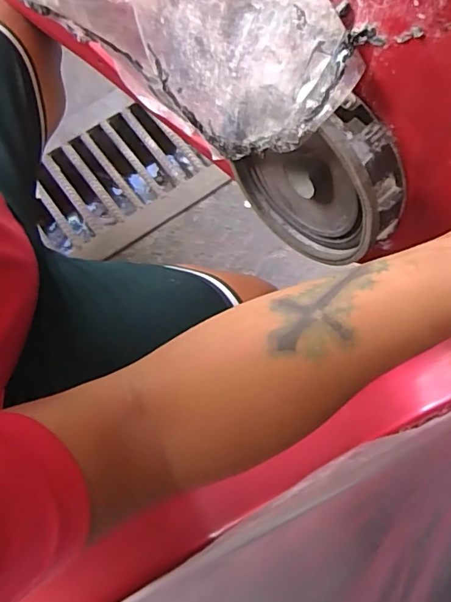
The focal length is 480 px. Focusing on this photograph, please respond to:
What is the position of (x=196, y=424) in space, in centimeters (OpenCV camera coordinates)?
(-1.7, 7.4, 28.8)

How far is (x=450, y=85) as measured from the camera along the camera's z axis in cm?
27.6

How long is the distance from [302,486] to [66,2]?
1.725ft

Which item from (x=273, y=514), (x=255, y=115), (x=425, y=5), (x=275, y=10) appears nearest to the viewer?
(x=425, y=5)

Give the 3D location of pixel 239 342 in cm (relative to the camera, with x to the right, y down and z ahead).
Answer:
(0.9, 2.6, 30.1)

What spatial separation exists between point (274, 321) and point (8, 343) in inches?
9.73

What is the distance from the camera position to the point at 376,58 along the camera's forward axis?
0.300m

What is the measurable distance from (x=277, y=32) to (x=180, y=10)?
9.1cm

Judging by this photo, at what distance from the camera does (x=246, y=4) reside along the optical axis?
1.068 ft

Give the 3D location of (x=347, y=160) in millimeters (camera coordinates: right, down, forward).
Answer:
(83, -95, 324)

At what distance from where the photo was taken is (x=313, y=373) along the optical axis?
0.286 meters

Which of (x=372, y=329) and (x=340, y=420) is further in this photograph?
(x=340, y=420)

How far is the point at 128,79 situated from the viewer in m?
0.573

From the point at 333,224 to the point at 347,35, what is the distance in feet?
0.500

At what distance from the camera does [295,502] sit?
41.9cm

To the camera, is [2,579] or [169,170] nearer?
[2,579]

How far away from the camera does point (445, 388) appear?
47.4cm

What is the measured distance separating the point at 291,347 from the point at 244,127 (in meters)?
0.202

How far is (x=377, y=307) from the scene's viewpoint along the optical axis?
290 mm

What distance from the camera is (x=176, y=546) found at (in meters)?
0.455

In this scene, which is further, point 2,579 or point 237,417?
point 237,417

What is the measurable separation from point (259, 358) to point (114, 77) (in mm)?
465

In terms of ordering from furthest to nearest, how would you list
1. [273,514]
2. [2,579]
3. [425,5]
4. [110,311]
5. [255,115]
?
[110,311] > [273,514] > [255,115] > [425,5] > [2,579]
